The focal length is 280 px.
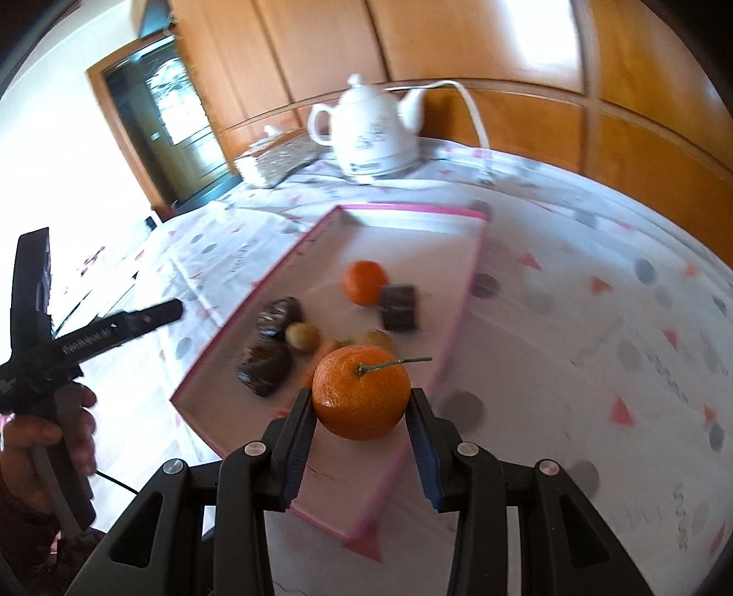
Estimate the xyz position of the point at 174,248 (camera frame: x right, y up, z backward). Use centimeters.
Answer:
(-41.6, 16.2, -52.1)

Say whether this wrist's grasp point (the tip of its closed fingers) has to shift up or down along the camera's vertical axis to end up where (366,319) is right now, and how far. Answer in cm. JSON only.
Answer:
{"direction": "up", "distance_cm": 3.7}

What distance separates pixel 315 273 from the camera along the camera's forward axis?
0.299 meters

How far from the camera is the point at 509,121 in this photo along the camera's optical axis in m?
0.322

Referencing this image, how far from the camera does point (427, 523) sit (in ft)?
0.426

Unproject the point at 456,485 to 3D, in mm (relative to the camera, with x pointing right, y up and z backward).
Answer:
(26, -43, -62)

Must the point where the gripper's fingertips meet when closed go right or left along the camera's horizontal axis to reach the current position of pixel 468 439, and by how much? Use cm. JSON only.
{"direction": "right", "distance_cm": 6.8}

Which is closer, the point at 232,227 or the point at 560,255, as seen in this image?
the point at 560,255

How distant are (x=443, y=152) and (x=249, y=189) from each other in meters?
0.477

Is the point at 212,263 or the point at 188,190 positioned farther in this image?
the point at 188,190

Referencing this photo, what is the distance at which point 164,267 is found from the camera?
1.539ft

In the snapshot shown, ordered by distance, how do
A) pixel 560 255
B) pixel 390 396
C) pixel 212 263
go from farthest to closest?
pixel 212 263, pixel 560 255, pixel 390 396

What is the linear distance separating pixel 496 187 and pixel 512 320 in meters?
0.252

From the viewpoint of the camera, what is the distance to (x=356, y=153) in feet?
1.325

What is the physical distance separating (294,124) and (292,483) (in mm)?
936

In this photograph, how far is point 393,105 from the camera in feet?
1.159

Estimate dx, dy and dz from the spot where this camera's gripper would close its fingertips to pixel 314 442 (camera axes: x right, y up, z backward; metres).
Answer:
(-0.032, -0.047, -0.049)

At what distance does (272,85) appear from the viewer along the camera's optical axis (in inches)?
24.44

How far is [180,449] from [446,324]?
11.15 inches

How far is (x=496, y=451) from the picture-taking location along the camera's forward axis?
0.149 metres

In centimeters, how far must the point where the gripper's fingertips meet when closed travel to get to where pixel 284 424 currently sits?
5.1

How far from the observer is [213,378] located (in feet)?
0.763

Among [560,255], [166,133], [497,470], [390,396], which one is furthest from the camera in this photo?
[166,133]

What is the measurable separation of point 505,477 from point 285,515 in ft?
0.498

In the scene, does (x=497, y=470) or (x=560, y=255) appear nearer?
(x=497, y=470)

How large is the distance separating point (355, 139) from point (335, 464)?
443 mm

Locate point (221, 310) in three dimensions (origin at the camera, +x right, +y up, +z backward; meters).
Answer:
(-0.163, 0.012, -0.306)
